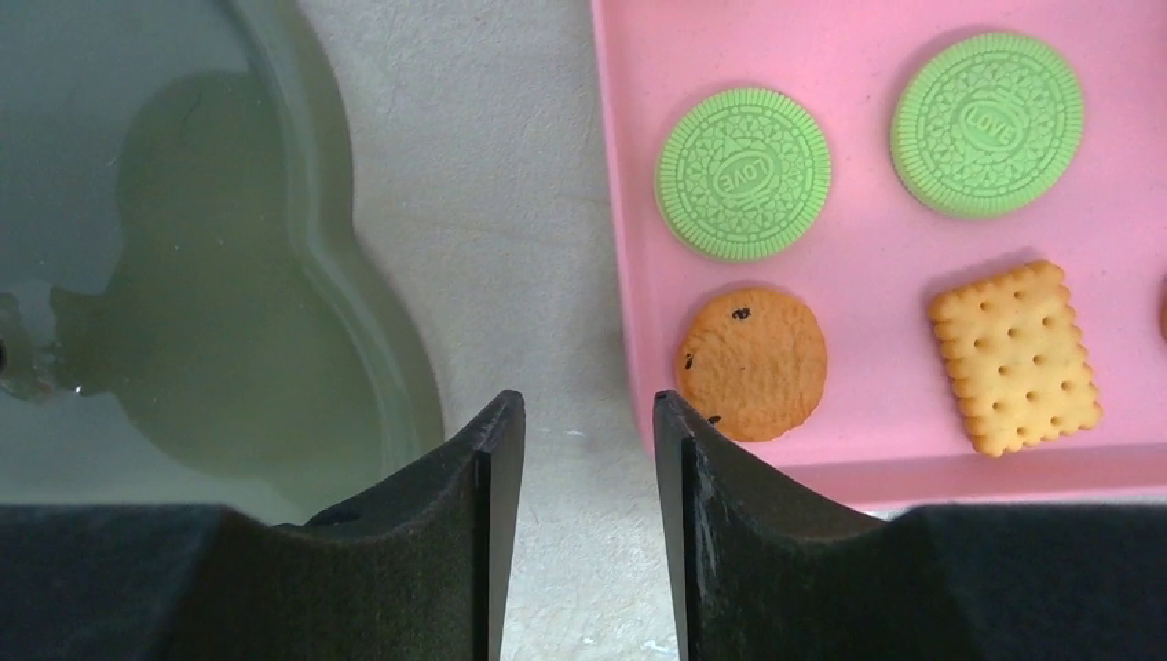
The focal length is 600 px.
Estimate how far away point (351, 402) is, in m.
0.18
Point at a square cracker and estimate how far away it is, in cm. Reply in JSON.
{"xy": [1002, 317], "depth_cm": 15.3}
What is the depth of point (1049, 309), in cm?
15.1
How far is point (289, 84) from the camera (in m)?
0.16
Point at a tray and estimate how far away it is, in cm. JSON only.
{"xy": [881, 453], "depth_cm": 17.1}
